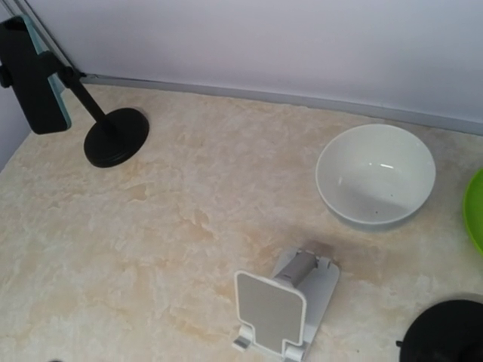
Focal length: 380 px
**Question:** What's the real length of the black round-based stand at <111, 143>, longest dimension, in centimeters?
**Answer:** ~11.2 cm

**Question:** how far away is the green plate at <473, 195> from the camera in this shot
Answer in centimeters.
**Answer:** ~37.1 cm

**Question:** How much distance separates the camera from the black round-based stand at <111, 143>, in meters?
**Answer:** ~0.576 m

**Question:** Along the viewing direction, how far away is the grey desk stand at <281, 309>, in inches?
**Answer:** ~12.0 in

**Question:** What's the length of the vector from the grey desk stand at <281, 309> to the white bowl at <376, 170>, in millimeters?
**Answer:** ~196 mm

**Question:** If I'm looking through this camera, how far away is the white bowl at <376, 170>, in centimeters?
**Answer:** ~41.0 cm

